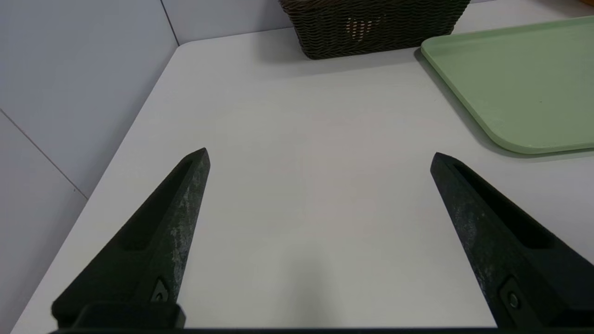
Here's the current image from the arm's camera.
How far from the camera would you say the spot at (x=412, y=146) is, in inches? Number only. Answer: 12.1
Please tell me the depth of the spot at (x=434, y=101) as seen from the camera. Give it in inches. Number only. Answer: 14.1
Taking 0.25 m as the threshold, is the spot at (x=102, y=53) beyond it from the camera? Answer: yes
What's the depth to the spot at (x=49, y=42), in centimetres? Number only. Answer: 30.0
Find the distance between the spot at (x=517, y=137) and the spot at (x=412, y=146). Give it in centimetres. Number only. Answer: 10.1
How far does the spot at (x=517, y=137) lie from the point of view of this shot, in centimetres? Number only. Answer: 29.3
